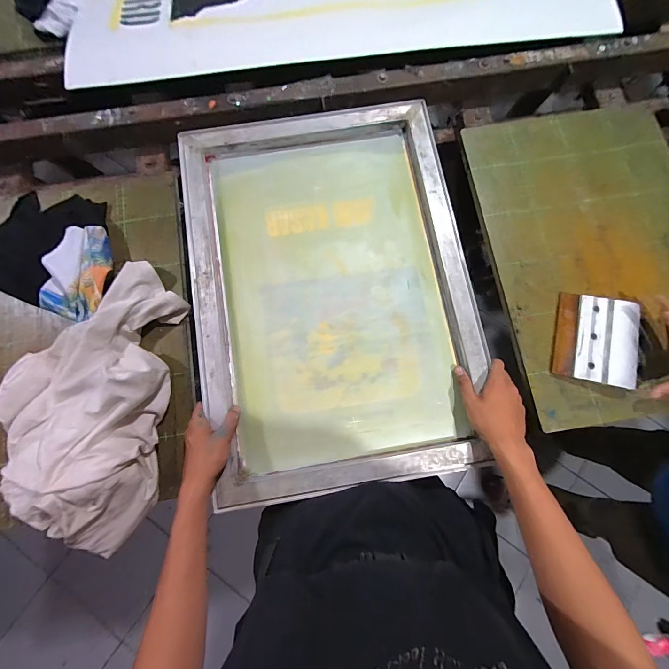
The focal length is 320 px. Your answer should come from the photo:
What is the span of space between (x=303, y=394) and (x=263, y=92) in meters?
0.56

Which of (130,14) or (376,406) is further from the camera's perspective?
(130,14)

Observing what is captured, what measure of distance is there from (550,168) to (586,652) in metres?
0.76

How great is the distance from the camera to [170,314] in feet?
1.80

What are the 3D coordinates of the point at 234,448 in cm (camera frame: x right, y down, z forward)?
(-16.0, 18.3, 50.9)

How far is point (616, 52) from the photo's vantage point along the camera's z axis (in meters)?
0.62

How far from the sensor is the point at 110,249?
1.831ft

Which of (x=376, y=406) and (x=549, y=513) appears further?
(x=376, y=406)

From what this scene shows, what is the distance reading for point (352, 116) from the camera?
1.968 feet

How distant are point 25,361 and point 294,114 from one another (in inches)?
25.13

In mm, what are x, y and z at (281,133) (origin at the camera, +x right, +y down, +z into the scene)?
(-104, -391, 617)

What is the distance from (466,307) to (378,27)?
1.905ft

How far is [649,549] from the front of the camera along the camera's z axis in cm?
75.7

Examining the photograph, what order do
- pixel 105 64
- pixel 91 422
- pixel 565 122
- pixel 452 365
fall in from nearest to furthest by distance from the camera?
pixel 91 422, pixel 452 365, pixel 105 64, pixel 565 122

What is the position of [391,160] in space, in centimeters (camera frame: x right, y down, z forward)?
(11.1, -33.7, 61.6)

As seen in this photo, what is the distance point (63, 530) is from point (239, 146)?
26.76 inches

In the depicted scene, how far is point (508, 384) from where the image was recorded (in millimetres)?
500

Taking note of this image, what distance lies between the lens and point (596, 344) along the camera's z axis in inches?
20.92

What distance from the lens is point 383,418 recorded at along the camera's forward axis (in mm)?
536

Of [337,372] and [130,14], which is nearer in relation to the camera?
[337,372]

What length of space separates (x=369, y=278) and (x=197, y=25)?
0.59m

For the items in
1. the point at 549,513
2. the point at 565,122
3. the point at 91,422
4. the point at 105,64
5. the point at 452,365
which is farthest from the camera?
the point at 565,122

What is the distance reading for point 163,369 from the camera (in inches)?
20.25
